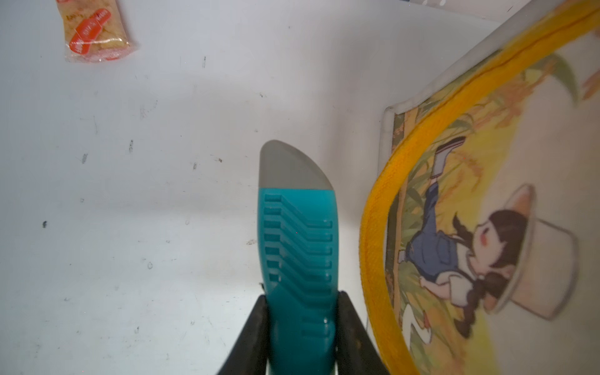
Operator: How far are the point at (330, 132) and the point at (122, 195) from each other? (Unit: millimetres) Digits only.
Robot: 219
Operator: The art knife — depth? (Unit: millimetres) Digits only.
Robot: 83
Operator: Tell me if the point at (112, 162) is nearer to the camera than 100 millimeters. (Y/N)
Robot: N
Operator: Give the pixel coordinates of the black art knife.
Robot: not in the image
